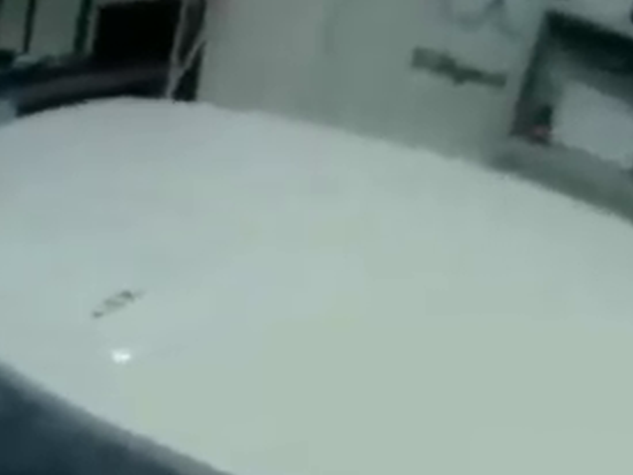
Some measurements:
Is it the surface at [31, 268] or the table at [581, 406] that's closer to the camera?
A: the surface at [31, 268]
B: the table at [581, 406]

B

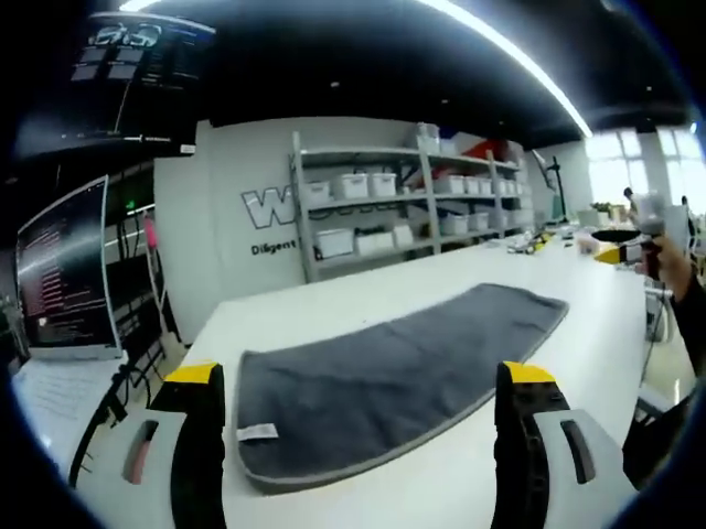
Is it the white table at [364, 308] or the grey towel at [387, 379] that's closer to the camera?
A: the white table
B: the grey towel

B

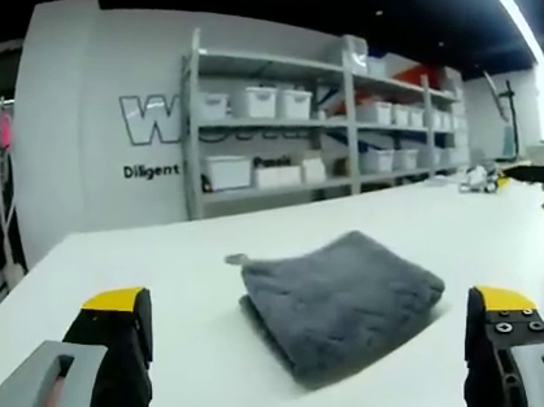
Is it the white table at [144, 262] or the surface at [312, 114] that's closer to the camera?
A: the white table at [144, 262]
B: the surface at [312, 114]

A

